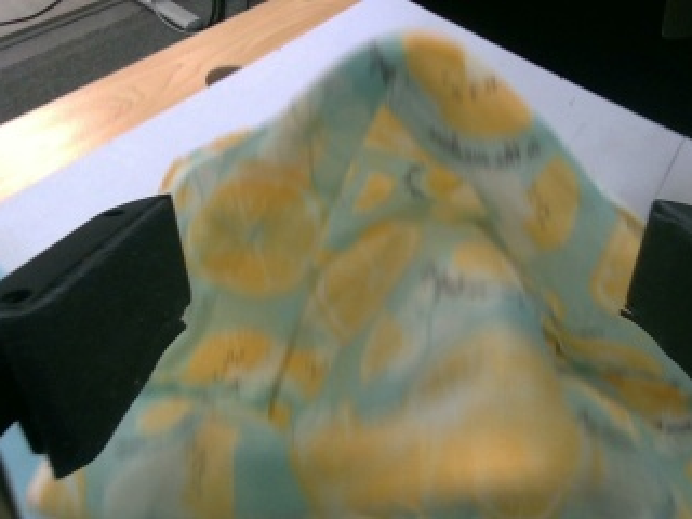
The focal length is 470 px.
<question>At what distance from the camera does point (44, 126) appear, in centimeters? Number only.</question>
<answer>42.7</answer>
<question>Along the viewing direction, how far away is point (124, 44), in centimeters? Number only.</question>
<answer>151.0</answer>
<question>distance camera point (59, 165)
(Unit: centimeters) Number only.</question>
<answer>40.2</answer>
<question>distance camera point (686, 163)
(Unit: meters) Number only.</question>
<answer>0.450</answer>
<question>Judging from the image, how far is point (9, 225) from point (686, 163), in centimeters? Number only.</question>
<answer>59.2</answer>
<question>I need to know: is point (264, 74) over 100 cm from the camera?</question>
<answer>no</answer>
